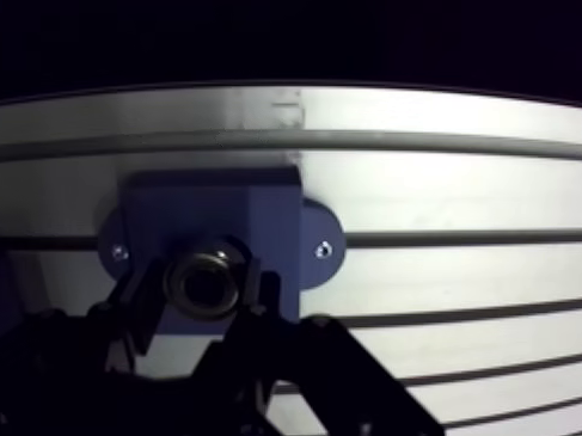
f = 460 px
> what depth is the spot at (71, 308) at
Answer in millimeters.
230
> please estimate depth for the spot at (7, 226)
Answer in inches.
8.2
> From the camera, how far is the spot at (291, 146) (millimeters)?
206
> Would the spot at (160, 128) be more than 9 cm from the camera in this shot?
yes
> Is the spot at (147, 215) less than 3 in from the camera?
no
